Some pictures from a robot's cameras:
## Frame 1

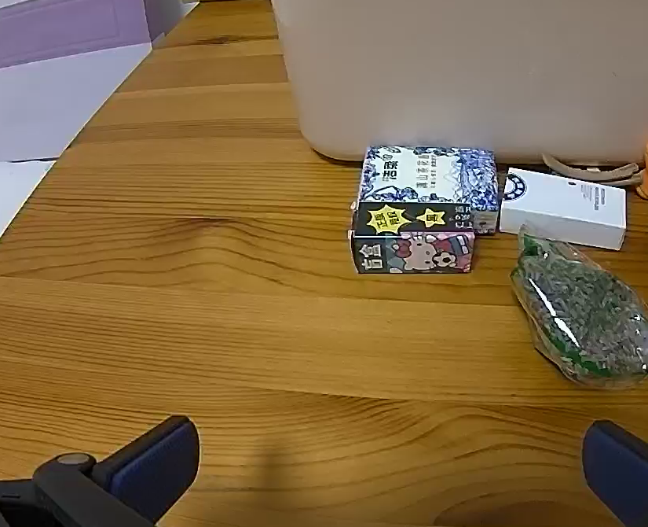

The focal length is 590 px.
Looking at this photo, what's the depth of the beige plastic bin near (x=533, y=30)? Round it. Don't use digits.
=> twenty-three centimetres
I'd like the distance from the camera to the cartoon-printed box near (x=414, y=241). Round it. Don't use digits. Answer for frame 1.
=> twenty-four centimetres
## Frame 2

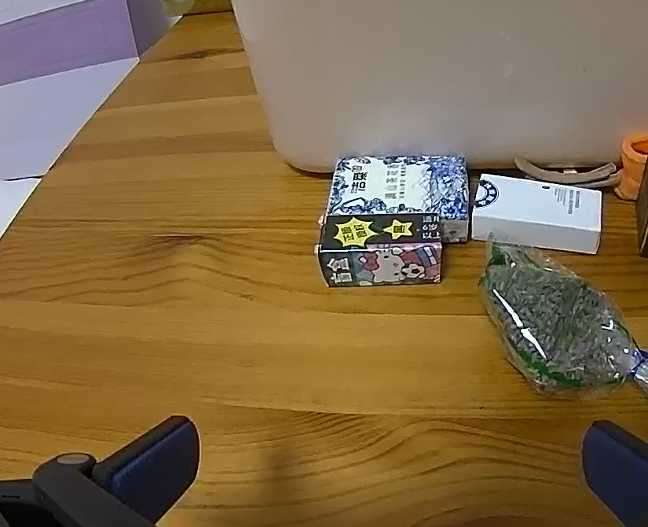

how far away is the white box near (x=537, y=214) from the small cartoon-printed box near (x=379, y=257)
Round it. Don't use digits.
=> eight centimetres
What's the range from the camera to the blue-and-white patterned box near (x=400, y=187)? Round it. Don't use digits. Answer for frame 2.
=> twenty-seven centimetres
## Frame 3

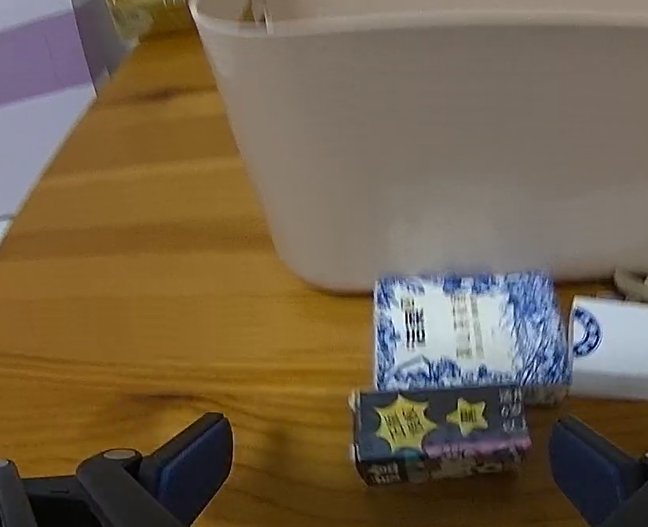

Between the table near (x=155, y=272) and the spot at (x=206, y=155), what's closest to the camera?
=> the table near (x=155, y=272)
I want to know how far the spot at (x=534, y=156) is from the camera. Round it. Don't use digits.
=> sixteen centimetres
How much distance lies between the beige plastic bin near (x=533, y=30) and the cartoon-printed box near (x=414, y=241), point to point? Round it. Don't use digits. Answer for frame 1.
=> eleven centimetres
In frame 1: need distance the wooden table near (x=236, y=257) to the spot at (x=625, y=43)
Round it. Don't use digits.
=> twenty-one centimetres
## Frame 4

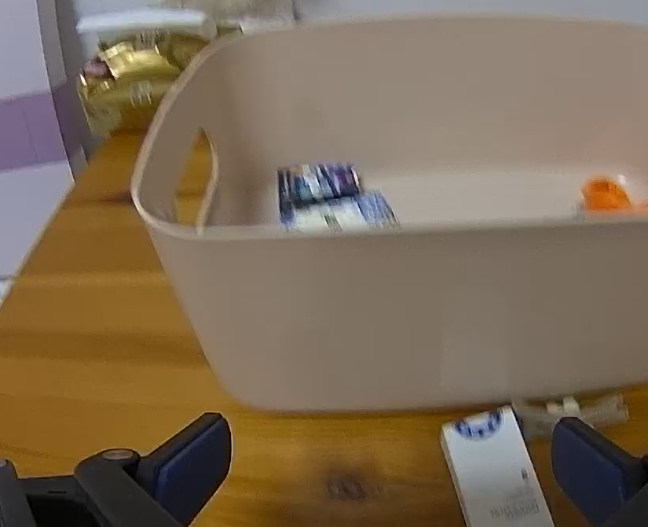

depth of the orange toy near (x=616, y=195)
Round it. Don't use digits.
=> thirty-three centimetres
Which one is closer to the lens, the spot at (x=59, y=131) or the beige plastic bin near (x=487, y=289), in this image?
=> the beige plastic bin near (x=487, y=289)
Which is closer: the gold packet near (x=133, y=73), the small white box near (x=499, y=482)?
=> the small white box
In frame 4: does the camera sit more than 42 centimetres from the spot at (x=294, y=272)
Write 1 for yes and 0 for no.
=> 0
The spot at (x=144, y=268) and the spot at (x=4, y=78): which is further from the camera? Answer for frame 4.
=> the spot at (x=4, y=78)
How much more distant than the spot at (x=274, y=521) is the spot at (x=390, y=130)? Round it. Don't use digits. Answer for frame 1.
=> ten centimetres
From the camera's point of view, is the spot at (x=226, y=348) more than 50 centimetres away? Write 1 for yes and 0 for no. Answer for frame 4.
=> 0
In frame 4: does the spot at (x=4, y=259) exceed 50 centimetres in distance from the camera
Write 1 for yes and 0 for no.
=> 1
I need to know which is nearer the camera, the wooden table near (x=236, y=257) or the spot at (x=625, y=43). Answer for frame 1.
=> the spot at (x=625, y=43)
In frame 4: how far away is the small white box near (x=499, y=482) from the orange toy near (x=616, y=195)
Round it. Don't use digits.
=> twenty centimetres
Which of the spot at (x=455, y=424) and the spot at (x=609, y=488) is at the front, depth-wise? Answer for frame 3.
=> the spot at (x=609, y=488)
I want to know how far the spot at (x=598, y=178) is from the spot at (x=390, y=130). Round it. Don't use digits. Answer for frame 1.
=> eleven centimetres
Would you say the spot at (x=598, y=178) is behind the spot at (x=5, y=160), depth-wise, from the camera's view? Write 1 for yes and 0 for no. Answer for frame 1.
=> 0
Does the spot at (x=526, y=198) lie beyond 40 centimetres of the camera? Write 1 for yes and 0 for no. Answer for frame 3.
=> 0
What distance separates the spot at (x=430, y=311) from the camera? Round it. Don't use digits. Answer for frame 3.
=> nineteen centimetres
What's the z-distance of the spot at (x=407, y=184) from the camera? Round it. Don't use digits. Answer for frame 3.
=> eighteen centimetres
